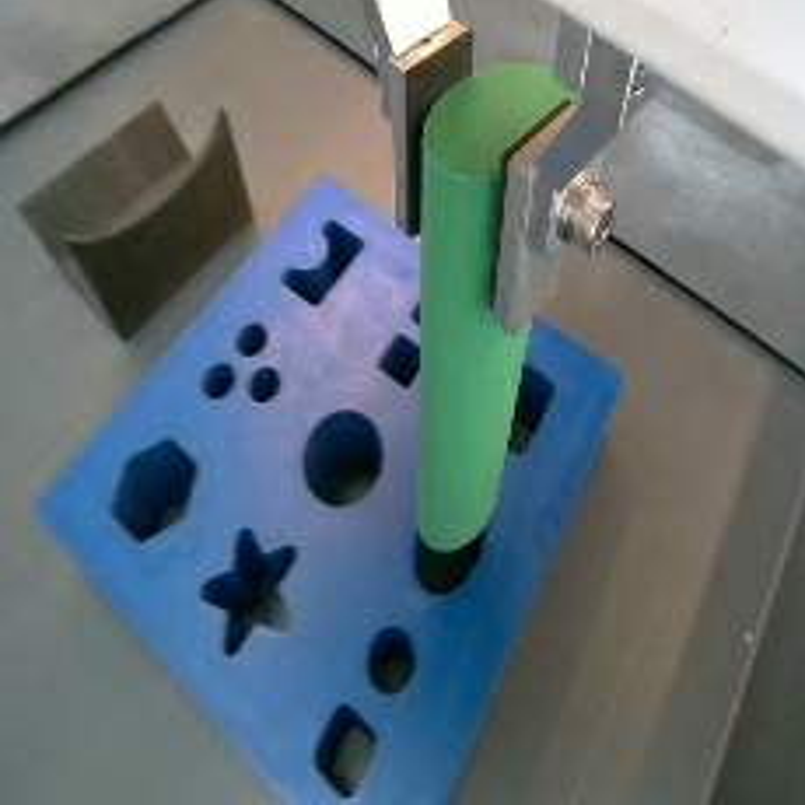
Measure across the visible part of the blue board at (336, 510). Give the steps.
True span ≈ 22.7 cm
Edge pixels: (143, 382), (516, 630)
Apparent span = sqrt((516 - 143)^2 + (630 - 382)^2) = 448 px
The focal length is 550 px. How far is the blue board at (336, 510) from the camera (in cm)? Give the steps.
Distance from the camera = focal length * true span / apparent span = 550 * 22.7 / 448 = 27.9 cm
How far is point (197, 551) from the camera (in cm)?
26.9
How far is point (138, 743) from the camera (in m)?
0.277
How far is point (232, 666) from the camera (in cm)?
24.6
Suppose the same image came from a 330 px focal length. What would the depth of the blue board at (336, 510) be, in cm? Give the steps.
Distance from the camera = focal length * true span / apparent span = 330 * 22.7 / 448 = 16.7 cm
